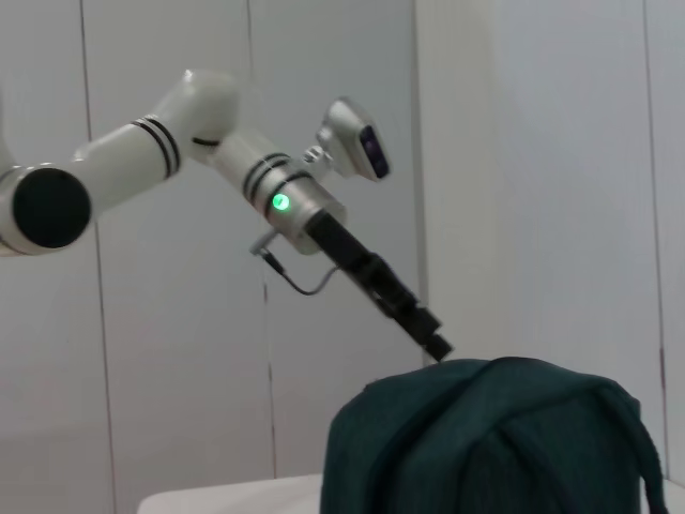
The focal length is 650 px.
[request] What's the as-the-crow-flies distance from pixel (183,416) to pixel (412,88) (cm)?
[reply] I get 92.8 cm.
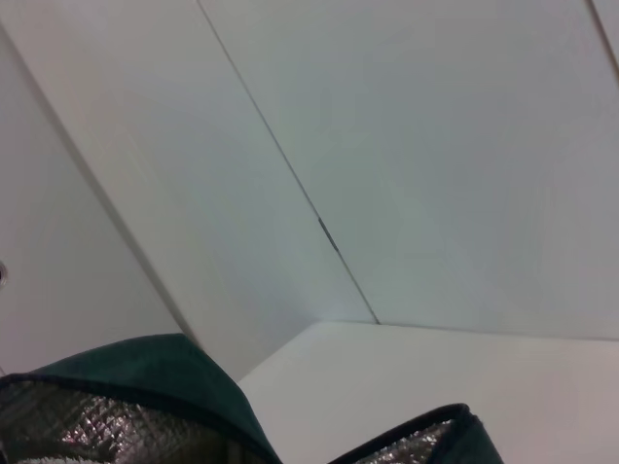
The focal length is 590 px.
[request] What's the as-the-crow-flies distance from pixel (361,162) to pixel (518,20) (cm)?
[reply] I get 22.1 cm.
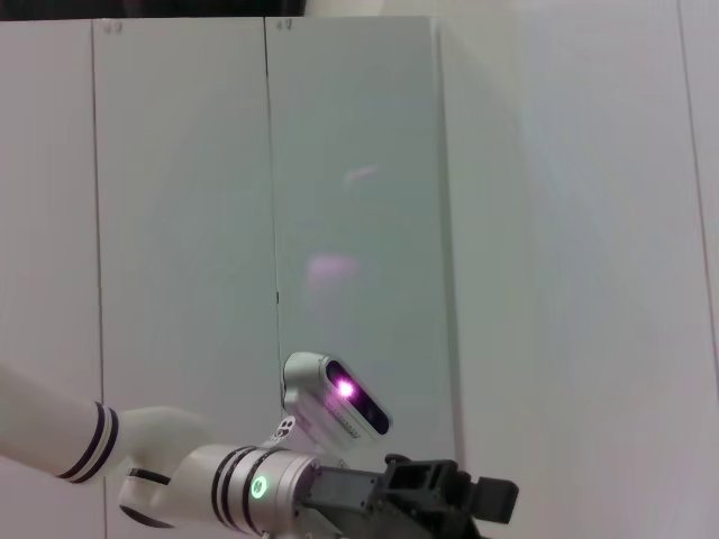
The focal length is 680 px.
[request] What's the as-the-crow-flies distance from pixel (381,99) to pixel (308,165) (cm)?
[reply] I get 21.5 cm.
